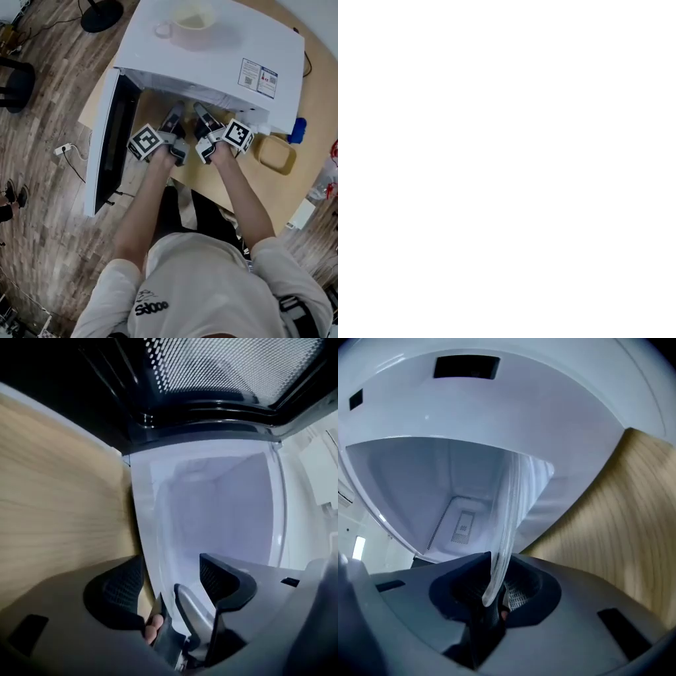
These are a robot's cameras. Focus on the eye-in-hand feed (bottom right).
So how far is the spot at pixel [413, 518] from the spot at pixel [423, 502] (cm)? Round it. 5
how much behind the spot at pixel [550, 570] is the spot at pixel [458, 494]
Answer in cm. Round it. 27
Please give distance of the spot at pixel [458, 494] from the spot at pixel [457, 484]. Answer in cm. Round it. 4
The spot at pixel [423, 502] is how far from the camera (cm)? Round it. 19
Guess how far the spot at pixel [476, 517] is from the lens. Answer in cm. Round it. 33
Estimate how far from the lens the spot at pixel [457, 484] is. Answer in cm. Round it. 31
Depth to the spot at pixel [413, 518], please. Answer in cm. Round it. 16
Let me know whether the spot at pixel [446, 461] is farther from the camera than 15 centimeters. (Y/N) Y
